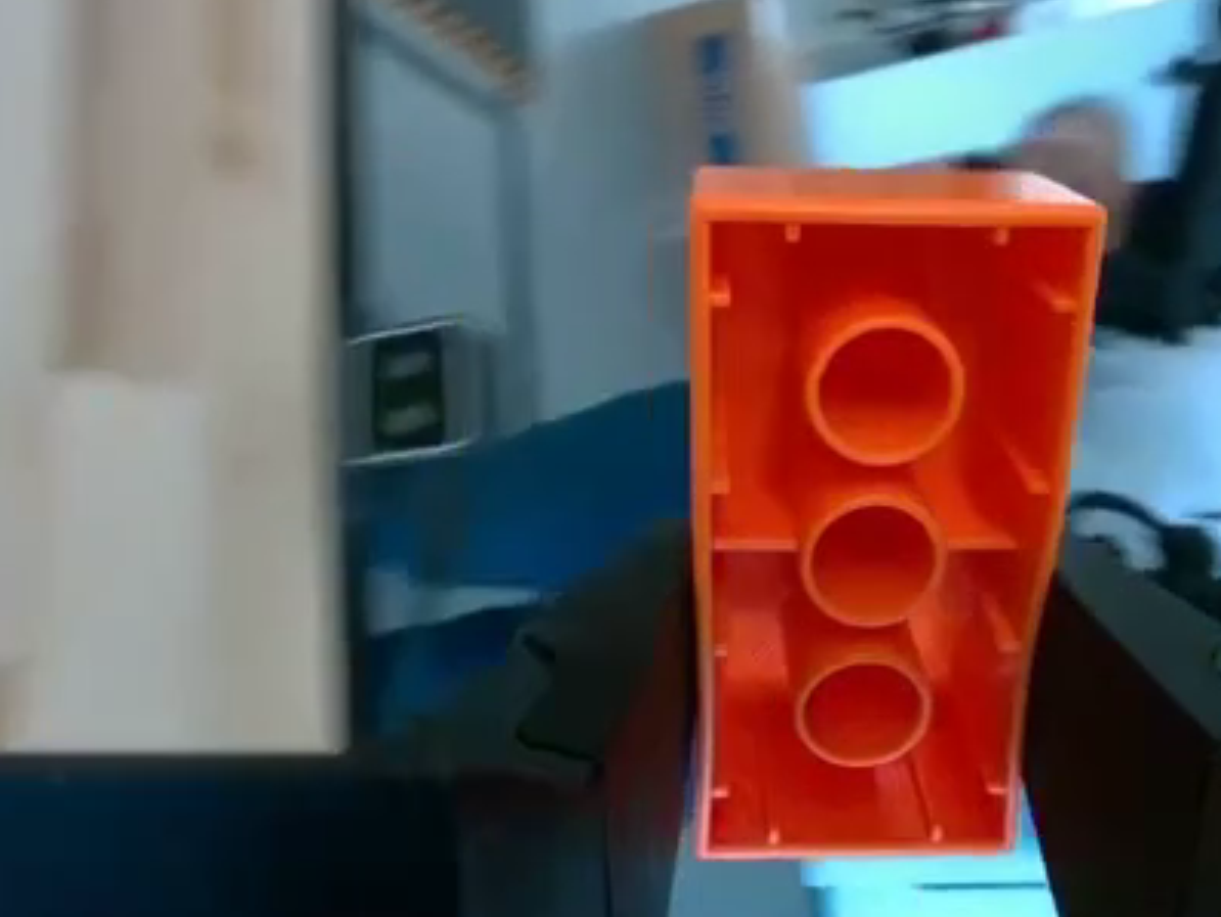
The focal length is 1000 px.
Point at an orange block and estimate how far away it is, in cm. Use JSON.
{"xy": [891, 286], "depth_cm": 8.7}
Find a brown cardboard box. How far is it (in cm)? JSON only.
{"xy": [728, 65], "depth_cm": 313.8}
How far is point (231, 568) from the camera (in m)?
0.288
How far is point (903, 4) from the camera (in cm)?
374.4
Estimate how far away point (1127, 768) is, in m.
0.071
